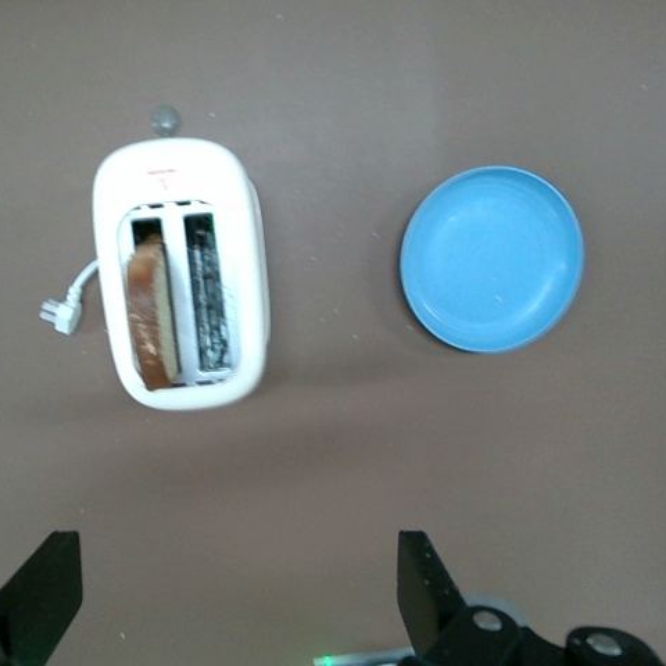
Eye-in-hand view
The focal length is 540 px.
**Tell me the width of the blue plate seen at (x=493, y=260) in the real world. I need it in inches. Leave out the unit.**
7.9

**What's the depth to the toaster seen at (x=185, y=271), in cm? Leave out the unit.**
44.1

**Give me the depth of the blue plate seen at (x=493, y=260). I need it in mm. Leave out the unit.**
595

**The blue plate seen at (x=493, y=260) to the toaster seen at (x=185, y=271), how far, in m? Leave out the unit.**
0.353

